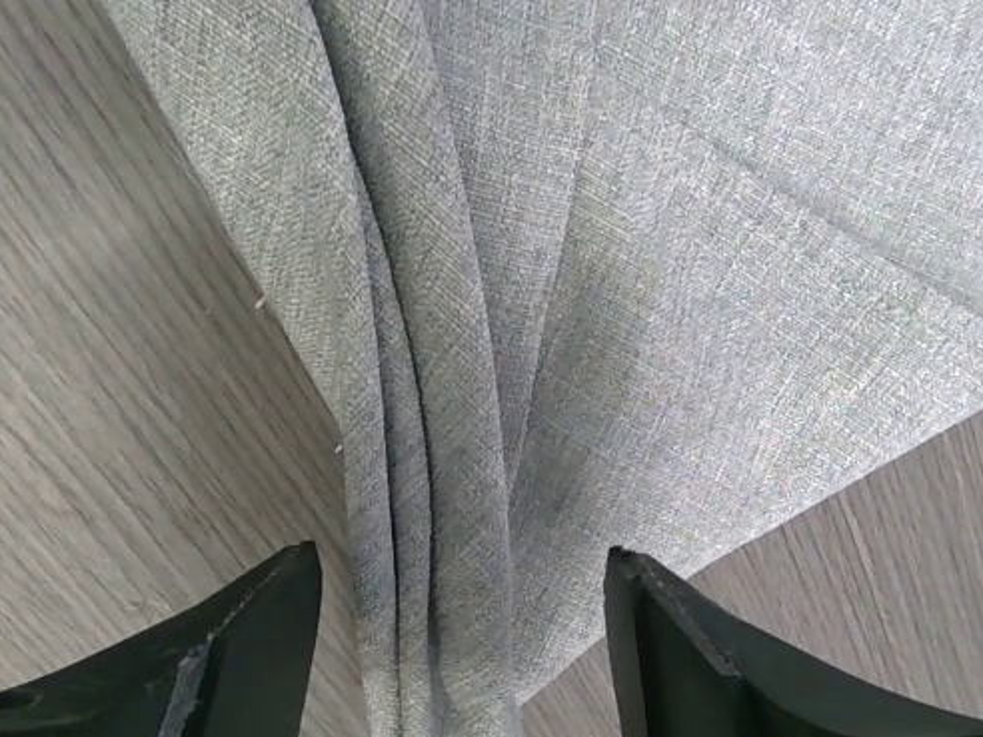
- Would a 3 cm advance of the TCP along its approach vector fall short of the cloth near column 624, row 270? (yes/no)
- Yes.
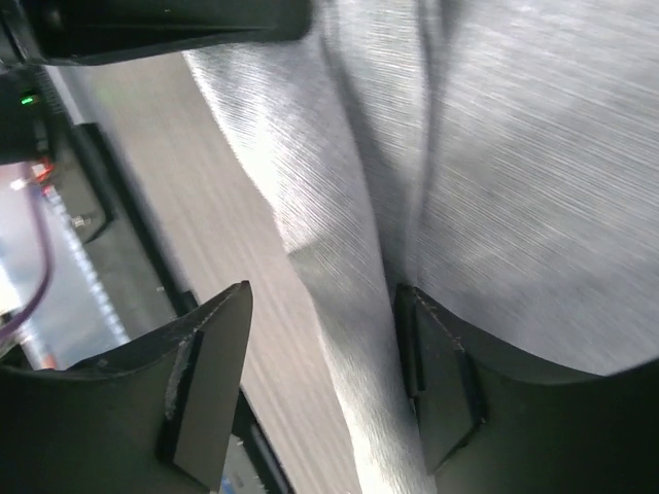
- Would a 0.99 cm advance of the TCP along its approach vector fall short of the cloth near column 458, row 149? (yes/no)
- Yes.
